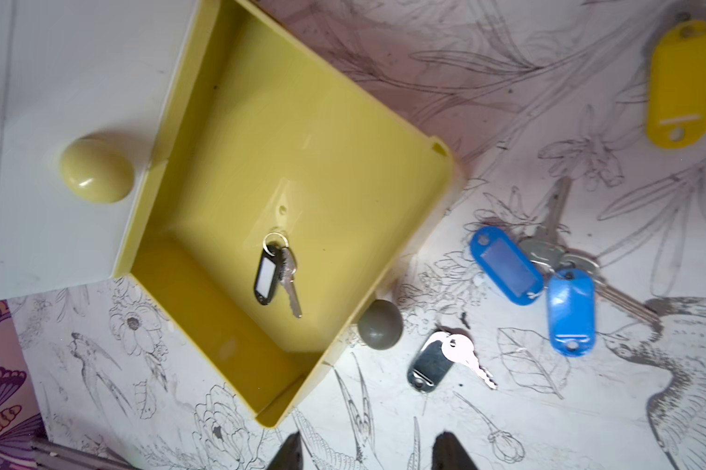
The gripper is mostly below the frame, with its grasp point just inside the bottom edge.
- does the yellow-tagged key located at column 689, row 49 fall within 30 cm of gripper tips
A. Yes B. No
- A
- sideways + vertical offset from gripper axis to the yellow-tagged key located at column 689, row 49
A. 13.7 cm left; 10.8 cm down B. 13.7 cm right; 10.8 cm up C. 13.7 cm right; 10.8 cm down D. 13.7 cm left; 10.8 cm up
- B
